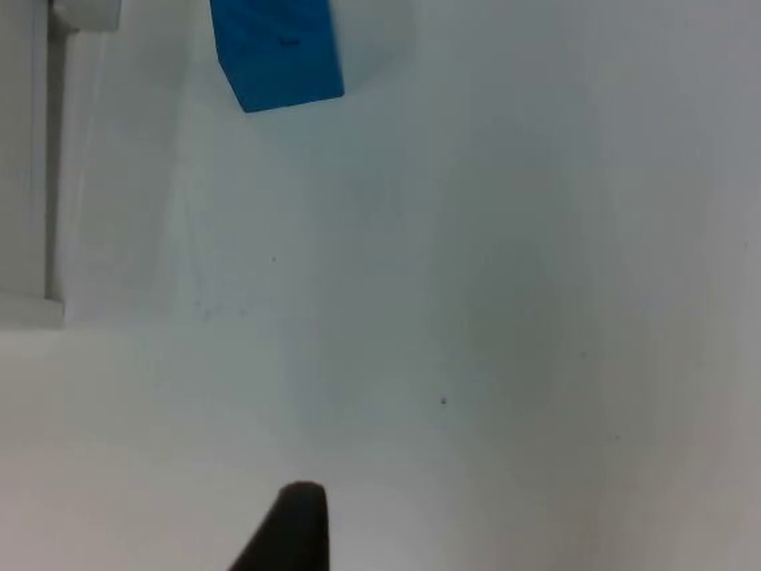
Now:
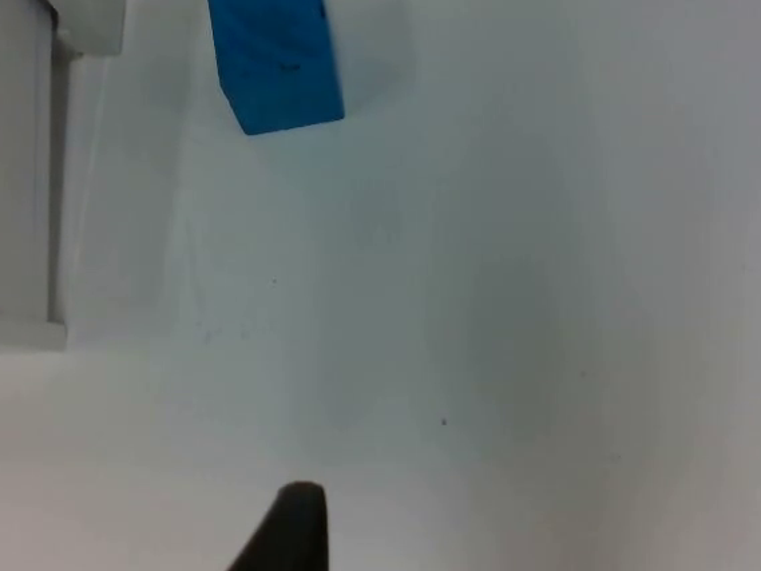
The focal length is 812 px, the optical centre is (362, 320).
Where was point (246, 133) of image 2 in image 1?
[245, 110]
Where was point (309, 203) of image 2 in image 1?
[308, 182]
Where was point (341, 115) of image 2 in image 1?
[341, 93]
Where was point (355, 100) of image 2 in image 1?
[354, 78]
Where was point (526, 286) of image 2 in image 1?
[525, 266]
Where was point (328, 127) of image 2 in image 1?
[327, 105]
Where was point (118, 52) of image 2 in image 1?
[115, 28]
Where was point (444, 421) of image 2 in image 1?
[442, 401]
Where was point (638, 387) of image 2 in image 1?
[637, 367]
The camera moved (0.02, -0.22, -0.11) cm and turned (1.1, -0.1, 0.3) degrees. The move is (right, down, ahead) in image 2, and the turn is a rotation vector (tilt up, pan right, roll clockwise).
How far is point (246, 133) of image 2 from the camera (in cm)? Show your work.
Same point in image 1: (245, 110)
Lens distortion: small
With the camera's turn undone = (245, 110) rotated by (-1.1, 0.1, -0.3) degrees = (246, 127)
Disparity in y = 127 - 133 = -6 px, too small to triangulate
Depth by eye: about 39.1 cm
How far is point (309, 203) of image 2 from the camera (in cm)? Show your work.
Same point in image 1: (308, 182)
Lens distortion: small
With the camera's turn undone = (308, 182) rotated by (-1.1, 0.1, -0.3) degrees = (309, 198)
Disparity in y = 198 - 203 = -5 px, too small to triangulate
Depth by eye: about 38.4 cm
